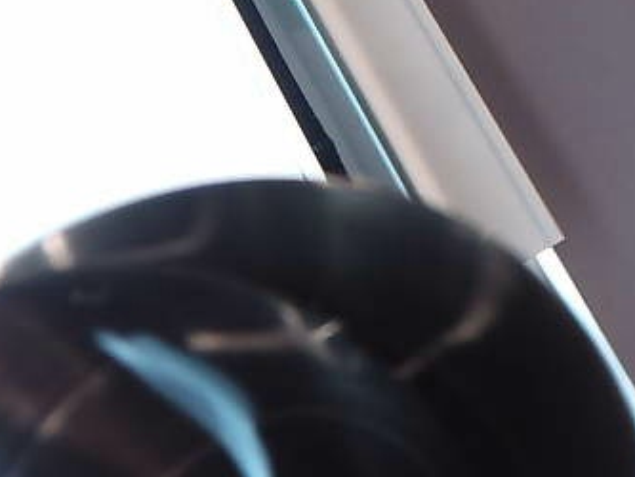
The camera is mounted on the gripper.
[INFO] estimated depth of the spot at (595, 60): 48.3 cm
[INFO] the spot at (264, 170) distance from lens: 46.8 cm
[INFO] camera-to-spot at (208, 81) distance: 47.5 cm
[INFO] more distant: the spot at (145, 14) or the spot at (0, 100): The spot at (145, 14)
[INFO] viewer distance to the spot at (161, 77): 45.8 cm
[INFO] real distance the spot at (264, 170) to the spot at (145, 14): 10.6 cm
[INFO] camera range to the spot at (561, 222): 52.6 cm
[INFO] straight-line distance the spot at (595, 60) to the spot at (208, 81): 22.1 cm
